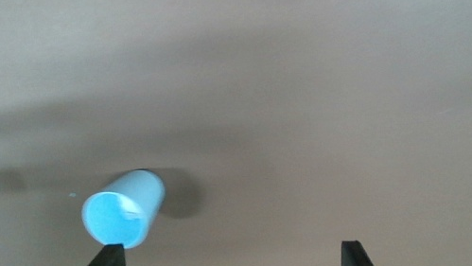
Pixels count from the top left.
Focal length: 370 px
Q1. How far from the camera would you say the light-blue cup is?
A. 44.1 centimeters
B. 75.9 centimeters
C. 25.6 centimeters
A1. A

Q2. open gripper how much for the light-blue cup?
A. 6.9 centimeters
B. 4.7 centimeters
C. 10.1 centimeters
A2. C

